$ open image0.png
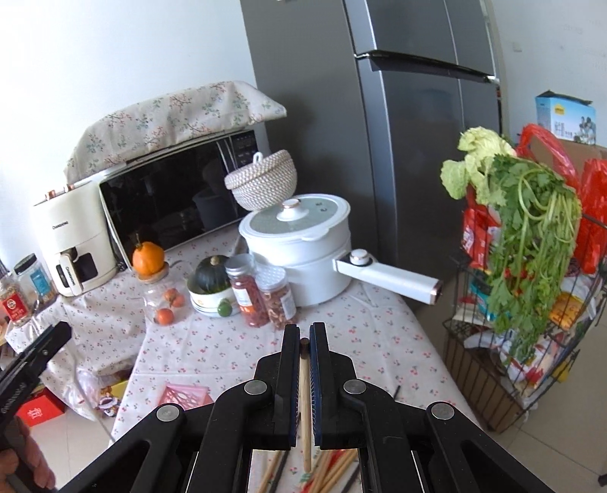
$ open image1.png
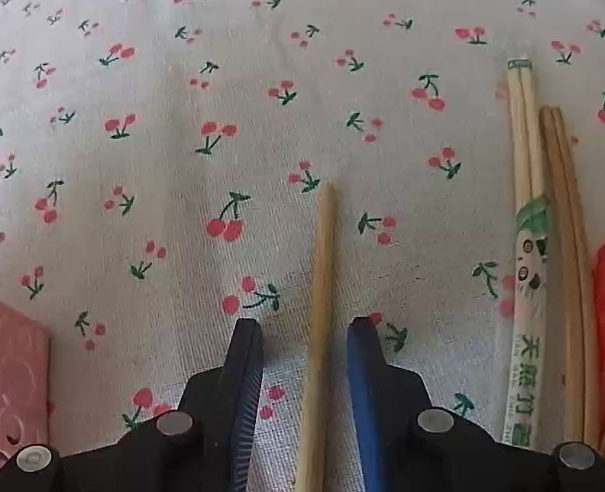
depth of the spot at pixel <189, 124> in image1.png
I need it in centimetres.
17.2
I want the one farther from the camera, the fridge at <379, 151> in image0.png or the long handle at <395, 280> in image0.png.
fridge
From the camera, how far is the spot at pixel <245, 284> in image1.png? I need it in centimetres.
14.4
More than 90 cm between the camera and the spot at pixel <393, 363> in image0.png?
no
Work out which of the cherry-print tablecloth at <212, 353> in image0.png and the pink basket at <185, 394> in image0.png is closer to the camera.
pink basket
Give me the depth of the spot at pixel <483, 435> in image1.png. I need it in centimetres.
7.9
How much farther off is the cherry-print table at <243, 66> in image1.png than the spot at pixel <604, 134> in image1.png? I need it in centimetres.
3.2
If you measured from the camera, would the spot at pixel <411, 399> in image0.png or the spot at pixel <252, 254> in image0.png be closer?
spot at pixel <411, 399> in image0.png
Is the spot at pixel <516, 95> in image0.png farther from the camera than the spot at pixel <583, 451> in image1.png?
yes
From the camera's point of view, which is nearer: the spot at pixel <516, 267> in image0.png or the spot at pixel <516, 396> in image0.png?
spot at pixel <516, 267> in image0.png
